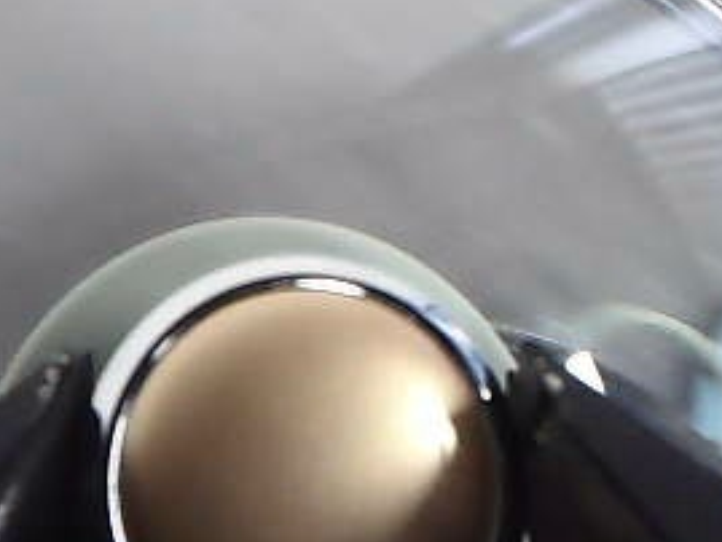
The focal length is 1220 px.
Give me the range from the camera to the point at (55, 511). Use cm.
11.5 cm or so.

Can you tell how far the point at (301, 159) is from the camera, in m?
0.552 m, roughly.

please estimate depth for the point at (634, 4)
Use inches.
Close to 8.5 in.

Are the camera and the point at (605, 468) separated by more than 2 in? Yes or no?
Yes.

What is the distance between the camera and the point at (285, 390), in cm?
Around 11.4 cm.

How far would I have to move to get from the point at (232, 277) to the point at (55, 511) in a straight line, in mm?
About 27 mm apart.

